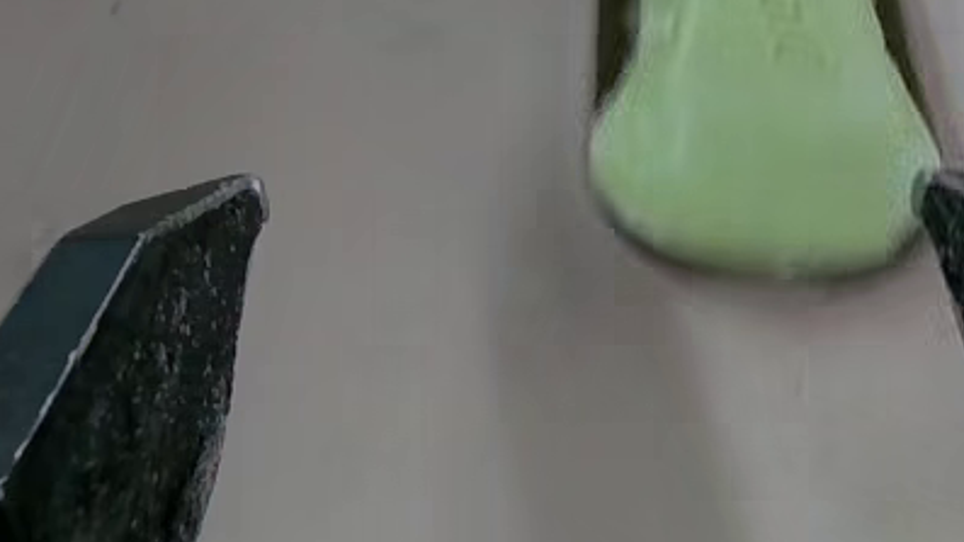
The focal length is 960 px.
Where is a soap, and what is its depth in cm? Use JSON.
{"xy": [761, 37], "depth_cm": 15.1}
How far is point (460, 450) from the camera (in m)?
0.136
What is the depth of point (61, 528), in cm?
6.0
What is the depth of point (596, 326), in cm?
14.8
